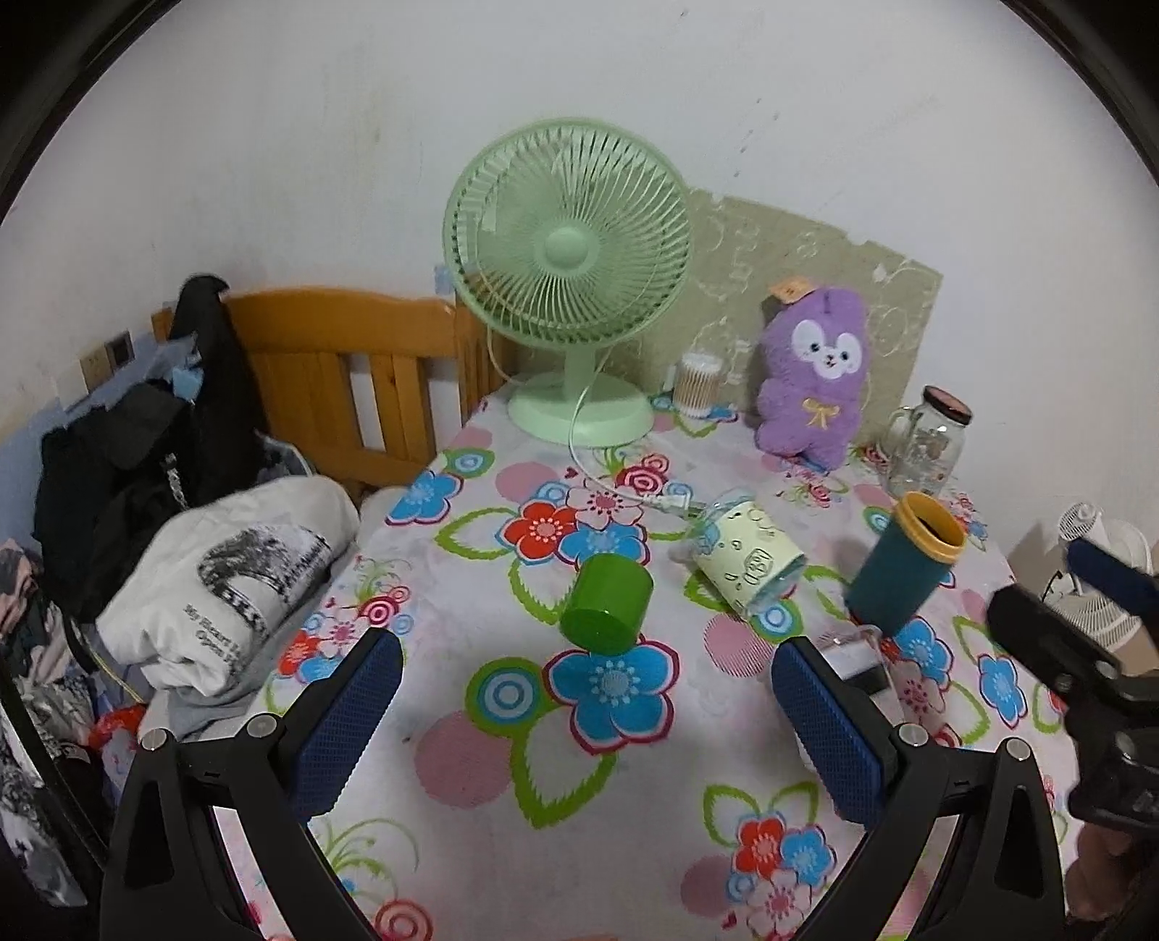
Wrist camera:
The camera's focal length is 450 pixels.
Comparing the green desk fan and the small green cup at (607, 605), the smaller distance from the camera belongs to the small green cup.
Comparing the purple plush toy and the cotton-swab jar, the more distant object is the cotton-swab jar.
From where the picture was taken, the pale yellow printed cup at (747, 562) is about 11 in away.
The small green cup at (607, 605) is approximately 2 in in width.
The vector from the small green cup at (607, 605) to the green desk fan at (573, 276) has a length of 10 in.
